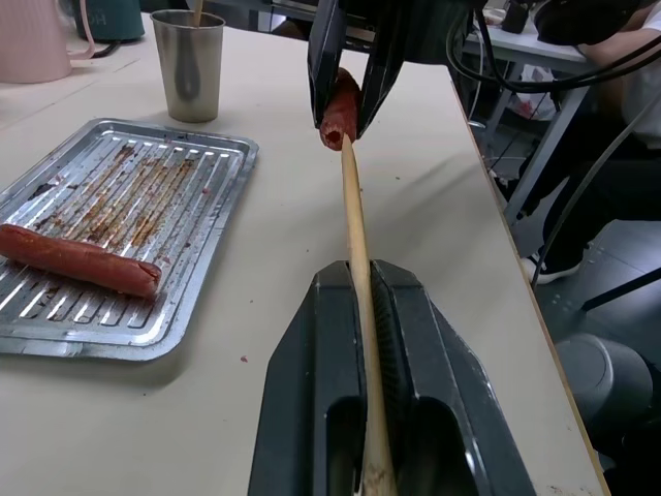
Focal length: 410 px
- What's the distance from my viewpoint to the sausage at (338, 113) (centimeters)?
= 16.1
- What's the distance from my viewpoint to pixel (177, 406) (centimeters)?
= 17.2
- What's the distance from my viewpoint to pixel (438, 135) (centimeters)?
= 45.0
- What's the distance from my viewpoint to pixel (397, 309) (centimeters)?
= 7.2
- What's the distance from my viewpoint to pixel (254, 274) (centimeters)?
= 24.0
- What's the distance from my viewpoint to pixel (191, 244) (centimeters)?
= 24.6
